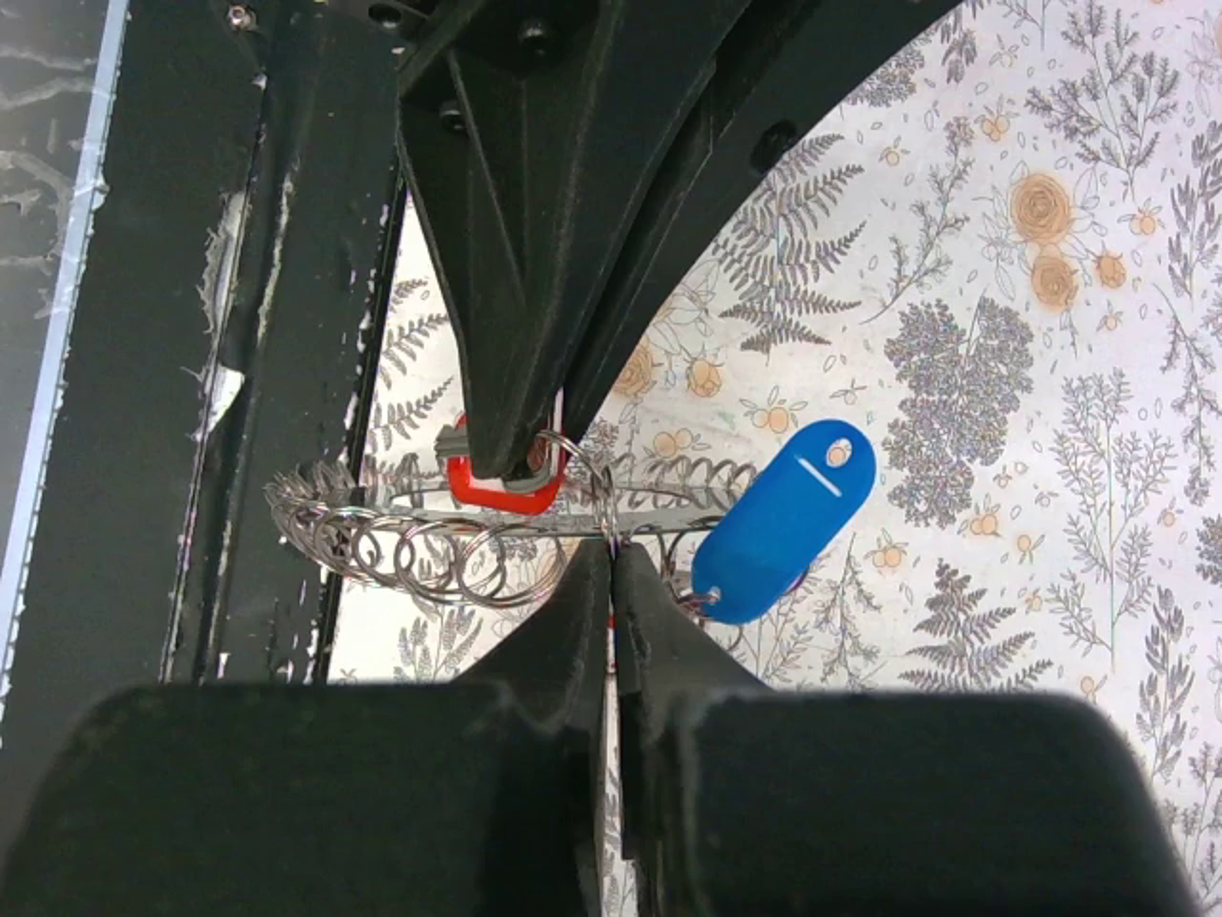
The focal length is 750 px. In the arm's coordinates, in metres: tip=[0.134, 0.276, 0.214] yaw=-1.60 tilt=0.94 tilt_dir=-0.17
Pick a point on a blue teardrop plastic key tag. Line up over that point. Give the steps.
Blue teardrop plastic key tag: at (812, 488)
Where the gripper would land: (534, 531)
Error right in the picture ~ 0.038 m
Error up in the picture ~ 0.014 m
Picture right, in the arm's axes = (cos(yaw), sin(yaw)) = (cos(-1.60), sin(-1.60)) = (-0.029, -1.000)
Picture up, in the arm's axes = (-sin(yaw), cos(yaw)) = (1.000, -0.029)
Move = error right * picture right + error up * picture up = 0.038 * (-0.029, -1.000) + 0.014 * (1.000, -0.029) = (0.013, -0.038) m
Target = tip + move = (0.134, 0.276) + (0.013, -0.038) = (0.147, 0.238) m
Length of the move = sqrt(0.013**2 + (-0.038)**2) = 0.040 m
Lined up to begin with (within 0.02 m)? 0.040 >= 0.02, so no
